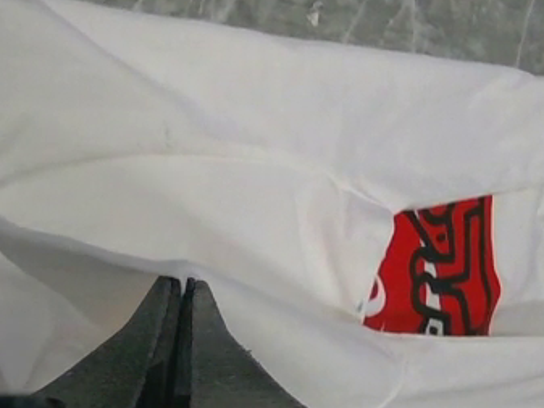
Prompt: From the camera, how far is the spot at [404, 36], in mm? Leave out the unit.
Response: 406

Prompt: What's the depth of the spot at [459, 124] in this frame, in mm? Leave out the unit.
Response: 436

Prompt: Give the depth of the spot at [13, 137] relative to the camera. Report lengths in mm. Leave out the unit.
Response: 238

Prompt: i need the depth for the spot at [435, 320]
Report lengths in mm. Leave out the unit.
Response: 429

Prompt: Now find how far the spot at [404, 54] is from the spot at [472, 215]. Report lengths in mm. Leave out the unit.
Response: 129

